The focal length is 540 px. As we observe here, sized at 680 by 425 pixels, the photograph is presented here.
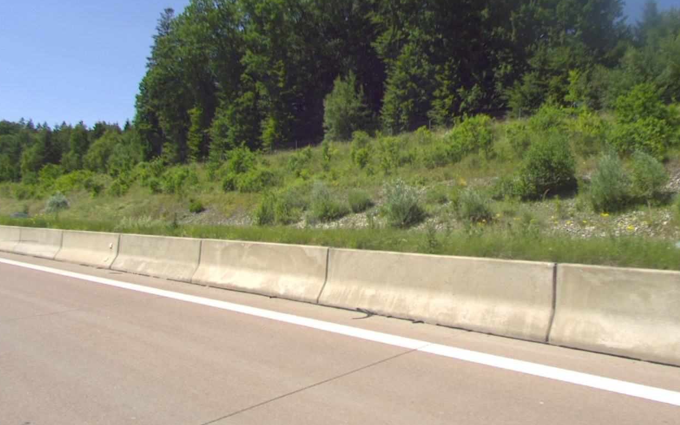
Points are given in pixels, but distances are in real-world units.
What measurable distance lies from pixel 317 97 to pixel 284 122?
6438 mm

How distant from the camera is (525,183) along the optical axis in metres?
36.4

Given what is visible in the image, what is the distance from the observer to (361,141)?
187 feet

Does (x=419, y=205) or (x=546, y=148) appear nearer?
(x=546, y=148)

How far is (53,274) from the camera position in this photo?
40.6ft

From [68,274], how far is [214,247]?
4.23 meters

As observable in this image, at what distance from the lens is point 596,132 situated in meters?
37.1

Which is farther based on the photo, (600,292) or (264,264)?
(264,264)

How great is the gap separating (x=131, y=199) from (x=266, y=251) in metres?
70.7

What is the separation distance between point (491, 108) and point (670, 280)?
57772mm

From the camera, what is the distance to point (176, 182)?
6484 cm

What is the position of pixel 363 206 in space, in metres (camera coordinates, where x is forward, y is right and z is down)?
(41.72, 1.84, -0.48)

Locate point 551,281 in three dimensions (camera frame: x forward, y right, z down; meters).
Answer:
(5.73, 2.27, 0.72)

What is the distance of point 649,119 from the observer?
33579 mm

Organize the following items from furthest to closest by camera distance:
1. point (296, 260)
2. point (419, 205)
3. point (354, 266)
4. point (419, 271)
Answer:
point (419, 205), point (296, 260), point (354, 266), point (419, 271)

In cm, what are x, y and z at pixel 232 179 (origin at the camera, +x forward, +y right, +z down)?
(5995, -1171, -353)

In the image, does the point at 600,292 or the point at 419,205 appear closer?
the point at 600,292

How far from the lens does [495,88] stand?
5906 cm

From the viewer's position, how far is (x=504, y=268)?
615cm

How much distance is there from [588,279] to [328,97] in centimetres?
6762

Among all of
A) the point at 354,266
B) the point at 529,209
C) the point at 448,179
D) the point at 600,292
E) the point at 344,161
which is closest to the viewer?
the point at 600,292

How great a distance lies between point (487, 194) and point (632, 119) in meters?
11.0

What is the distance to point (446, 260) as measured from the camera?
671 centimetres
